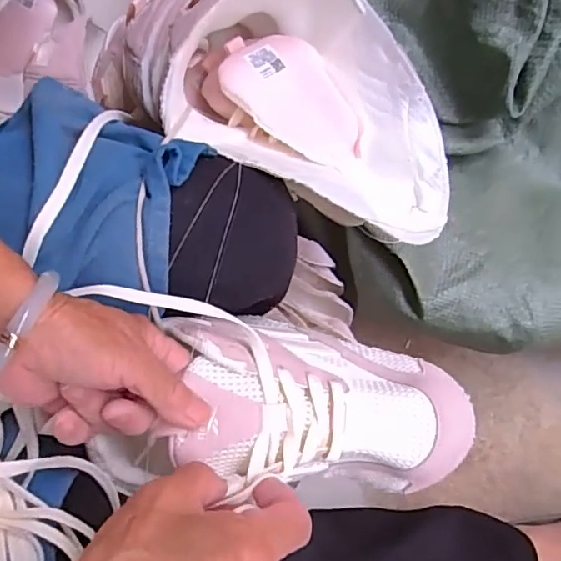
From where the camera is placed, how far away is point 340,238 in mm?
627

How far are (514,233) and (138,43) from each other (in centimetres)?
41.3

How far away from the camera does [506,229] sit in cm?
58.3

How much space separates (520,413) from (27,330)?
62.5cm

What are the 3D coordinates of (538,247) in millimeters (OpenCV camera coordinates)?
(266, -34, 577)

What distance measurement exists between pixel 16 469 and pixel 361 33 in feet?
1.198

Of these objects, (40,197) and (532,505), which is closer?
(40,197)

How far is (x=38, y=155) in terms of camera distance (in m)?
0.315

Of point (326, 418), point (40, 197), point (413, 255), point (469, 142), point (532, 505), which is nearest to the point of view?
point (40, 197)

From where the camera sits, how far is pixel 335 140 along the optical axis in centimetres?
41.5

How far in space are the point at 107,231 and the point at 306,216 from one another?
1.097 ft

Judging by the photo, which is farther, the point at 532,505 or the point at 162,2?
the point at 532,505

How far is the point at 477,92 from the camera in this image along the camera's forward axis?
0.607m

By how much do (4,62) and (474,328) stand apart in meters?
0.666

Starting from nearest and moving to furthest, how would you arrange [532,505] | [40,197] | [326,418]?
1. [40,197]
2. [326,418]
3. [532,505]

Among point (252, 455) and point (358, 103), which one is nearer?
point (252, 455)

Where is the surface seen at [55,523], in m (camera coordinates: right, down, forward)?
(-0.118, 0.127, 0.299)

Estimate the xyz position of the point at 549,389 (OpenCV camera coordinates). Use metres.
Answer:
(0.338, 0.136, 0.709)

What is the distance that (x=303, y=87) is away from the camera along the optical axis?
41.5 centimetres

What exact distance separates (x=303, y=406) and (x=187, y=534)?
0.374 feet

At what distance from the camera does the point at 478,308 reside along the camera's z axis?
54.5cm

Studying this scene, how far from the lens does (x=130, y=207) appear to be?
32.3cm

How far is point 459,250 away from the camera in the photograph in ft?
1.846
